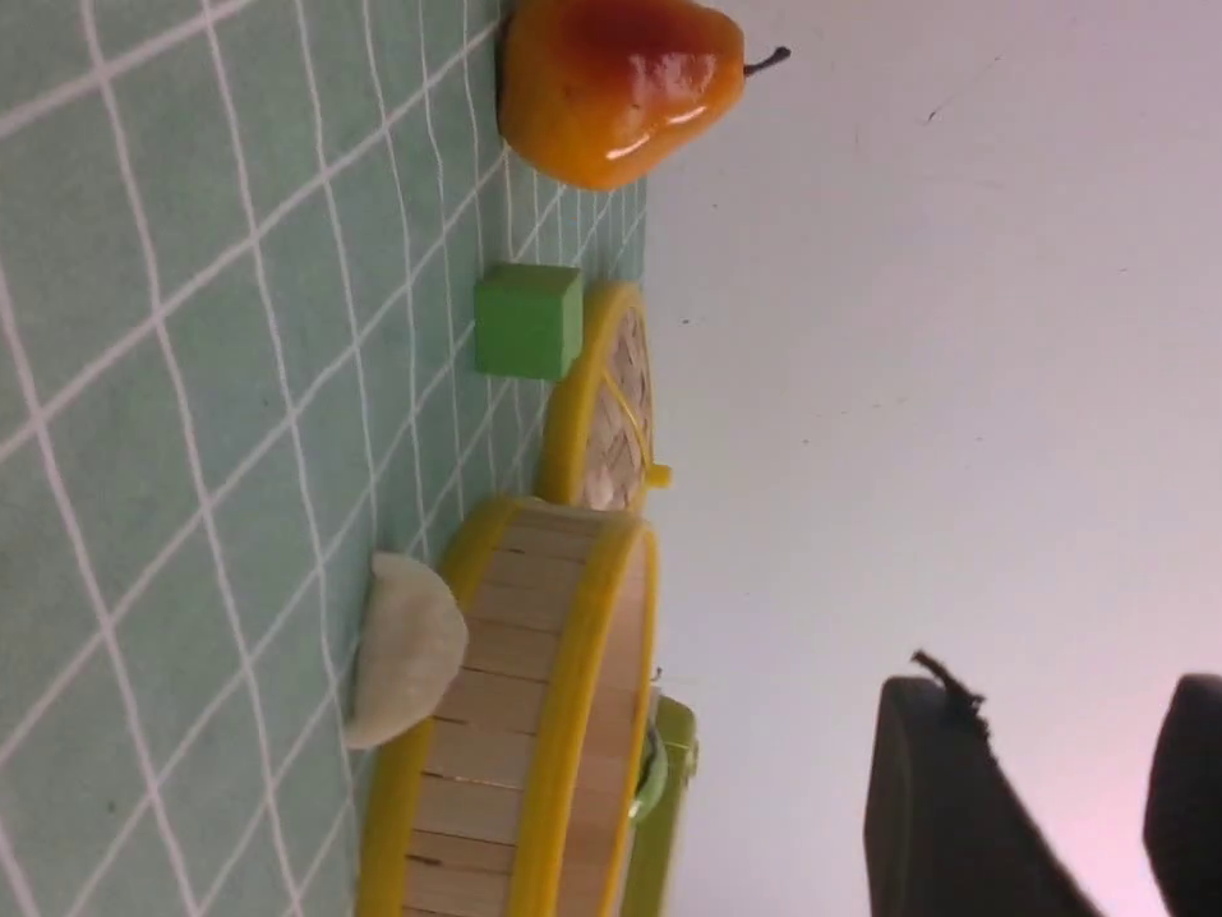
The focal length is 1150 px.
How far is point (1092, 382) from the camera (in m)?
0.80
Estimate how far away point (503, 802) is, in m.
0.40
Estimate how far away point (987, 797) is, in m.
0.09
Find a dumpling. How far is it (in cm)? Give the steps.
Location: (406, 649)
Edges: (358, 649), (461, 665)
Apparent size = √((461 - 358)² + (665 - 649)²) = 104 px
Real size ≈ 3.3 cm
Depth = focal length × real size / apparent size = 1150 × 3.3 / 104 = 36.5 cm
